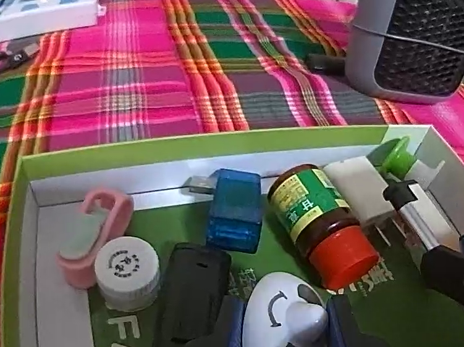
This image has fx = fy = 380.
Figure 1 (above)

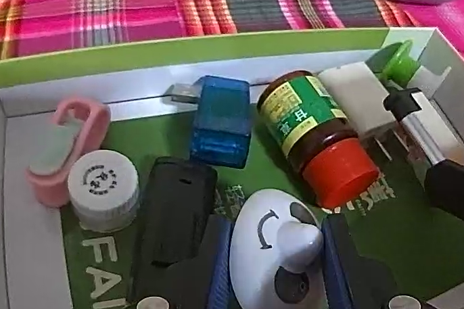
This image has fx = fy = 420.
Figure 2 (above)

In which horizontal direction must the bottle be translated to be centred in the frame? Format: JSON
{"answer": "left"}
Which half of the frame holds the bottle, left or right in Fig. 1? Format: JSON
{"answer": "right"}
